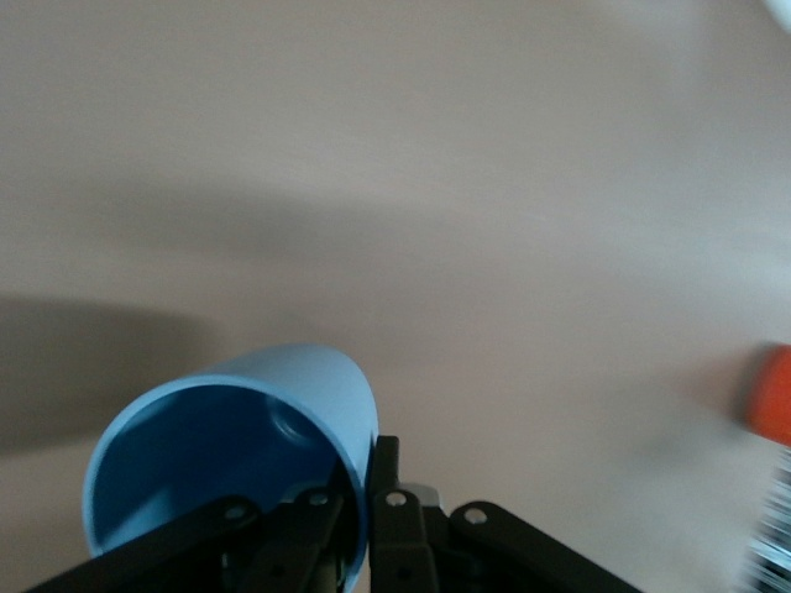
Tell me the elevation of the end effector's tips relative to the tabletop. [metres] 0.140
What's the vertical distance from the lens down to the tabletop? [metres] 0.259
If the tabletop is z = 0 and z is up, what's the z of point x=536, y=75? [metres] 0.000
